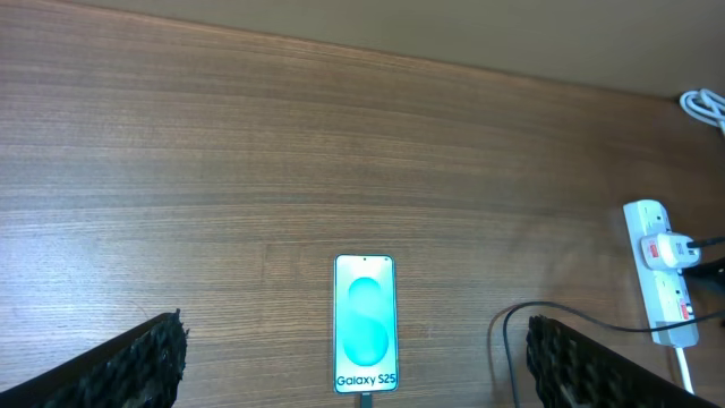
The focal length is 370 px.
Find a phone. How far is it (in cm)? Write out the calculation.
Location: (364, 305)
Edges: (333, 324), (395, 324)
Span in the image = 395 - 333 = 62 px
Real span ~ 7.0 cm
Distance = focal length * real span / span in the image = 370 * 7.0 / 62 = 41.8 cm
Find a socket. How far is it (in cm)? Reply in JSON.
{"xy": [665, 295], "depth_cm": 50.5}
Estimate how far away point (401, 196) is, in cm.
47.2
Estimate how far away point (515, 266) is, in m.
0.485
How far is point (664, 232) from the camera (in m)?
0.502
